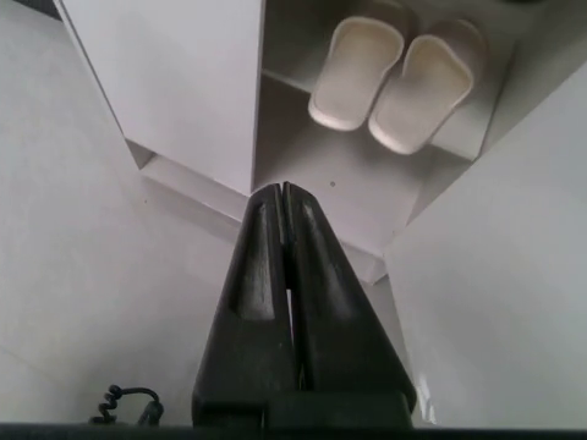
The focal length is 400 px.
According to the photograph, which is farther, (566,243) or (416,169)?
(416,169)

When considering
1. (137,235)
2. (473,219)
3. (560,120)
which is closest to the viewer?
(560,120)

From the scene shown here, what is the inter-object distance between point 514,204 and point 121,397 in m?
0.756

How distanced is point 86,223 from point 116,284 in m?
0.181

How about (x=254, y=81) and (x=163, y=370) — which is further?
(x=163, y=370)

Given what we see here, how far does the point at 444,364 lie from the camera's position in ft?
1.868

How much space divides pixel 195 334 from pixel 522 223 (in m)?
0.643

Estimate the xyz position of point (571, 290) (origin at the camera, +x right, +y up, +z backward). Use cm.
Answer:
(22.9, -5.8, -35.2)

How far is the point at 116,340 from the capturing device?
0.809 metres

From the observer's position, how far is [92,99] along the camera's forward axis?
1003 mm

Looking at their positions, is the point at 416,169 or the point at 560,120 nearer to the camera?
the point at 560,120

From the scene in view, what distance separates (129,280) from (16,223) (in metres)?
0.334

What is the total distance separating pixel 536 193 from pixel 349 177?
443 millimetres

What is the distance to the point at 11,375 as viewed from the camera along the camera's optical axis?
77.4 centimetres

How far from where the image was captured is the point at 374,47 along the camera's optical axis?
52.1 centimetres

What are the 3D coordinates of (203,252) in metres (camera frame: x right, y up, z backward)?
(-0.207, -0.073, -0.896)

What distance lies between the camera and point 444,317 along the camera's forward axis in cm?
55.6

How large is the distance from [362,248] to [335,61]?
376mm

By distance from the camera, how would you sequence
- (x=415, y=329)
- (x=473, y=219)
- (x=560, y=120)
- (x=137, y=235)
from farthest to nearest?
(x=137, y=235)
(x=415, y=329)
(x=473, y=219)
(x=560, y=120)

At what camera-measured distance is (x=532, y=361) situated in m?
0.406

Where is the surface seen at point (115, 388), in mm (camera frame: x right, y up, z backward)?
(-357, -338, -765)

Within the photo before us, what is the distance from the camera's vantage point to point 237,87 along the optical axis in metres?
0.442

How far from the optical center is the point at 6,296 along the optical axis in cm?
83.4
